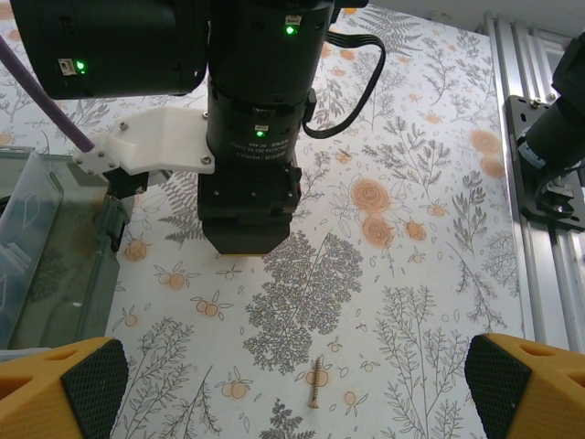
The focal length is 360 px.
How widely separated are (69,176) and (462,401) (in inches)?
13.94

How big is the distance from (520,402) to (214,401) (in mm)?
216

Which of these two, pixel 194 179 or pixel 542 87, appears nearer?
pixel 194 179

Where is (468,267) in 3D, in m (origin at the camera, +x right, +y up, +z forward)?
(0.166, -0.044, 0.330)

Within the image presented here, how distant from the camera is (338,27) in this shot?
52.0 centimetres

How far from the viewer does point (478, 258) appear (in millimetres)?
336

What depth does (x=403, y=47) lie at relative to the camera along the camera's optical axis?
1.692ft

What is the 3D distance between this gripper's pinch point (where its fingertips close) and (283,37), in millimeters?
128

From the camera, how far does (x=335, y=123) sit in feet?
1.337

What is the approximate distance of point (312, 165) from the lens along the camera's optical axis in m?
0.371

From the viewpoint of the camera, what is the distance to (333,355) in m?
0.272

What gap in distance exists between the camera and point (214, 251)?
0.305 m

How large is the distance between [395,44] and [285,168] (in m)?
0.390

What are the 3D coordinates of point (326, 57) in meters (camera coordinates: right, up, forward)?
(0.051, 0.216, 0.476)

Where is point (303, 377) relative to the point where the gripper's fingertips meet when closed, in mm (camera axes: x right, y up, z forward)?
(9, -80, 168)

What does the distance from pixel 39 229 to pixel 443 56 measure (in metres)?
0.540

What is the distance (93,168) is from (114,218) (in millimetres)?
64

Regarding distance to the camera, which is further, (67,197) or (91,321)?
(67,197)

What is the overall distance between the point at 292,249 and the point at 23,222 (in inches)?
8.01

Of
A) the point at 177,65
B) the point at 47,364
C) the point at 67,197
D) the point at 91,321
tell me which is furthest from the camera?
the point at 67,197

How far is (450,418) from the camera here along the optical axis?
259 millimetres

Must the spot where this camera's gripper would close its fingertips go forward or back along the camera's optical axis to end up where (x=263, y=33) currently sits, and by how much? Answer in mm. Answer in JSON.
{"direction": "forward", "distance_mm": 58}

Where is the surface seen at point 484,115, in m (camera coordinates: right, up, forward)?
(0.250, 0.132, 0.454)

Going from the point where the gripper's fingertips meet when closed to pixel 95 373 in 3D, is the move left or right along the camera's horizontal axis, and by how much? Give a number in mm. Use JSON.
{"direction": "left", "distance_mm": 46}

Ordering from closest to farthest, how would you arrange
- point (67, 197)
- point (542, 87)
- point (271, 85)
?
point (271, 85)
point (67, 197)
point (542, 87)

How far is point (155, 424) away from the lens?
23.3 cm
